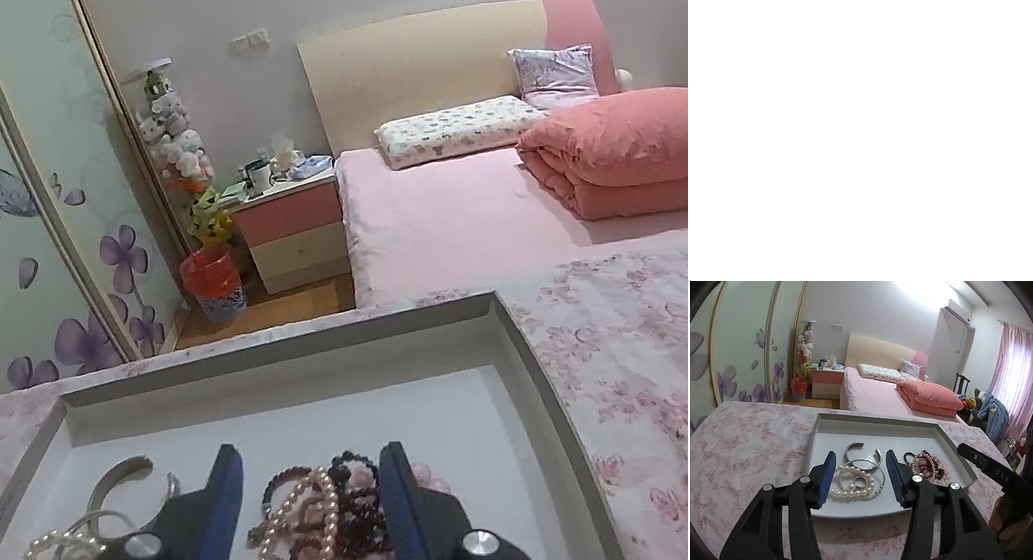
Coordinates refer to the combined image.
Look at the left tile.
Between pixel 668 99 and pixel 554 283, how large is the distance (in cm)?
111.5

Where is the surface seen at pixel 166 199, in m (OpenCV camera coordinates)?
(-0.891, -0.429, 2.223)

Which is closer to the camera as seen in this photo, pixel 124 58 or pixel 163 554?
pixel 163 554

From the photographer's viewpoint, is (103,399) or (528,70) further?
(528,70)

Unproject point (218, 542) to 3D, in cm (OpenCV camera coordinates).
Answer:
(-2.4, 5.0, 7.7)

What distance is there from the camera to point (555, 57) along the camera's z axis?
1.805m

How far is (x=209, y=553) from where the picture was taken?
0.071 m

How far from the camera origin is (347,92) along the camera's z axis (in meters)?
1.987

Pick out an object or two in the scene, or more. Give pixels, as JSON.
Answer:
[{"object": "cuff bangle", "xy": [118, 479]}]

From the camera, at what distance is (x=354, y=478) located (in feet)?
0.659

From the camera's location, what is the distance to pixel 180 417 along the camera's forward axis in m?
0.294

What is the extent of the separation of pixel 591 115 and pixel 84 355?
1.706 meters

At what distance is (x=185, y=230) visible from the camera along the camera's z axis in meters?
2.210

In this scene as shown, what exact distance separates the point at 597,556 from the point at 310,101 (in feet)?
7.084

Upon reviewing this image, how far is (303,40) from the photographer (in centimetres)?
193.8

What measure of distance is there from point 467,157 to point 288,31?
1.019 meters

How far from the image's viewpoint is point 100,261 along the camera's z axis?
5.167ft

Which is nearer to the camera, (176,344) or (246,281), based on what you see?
(176,344)
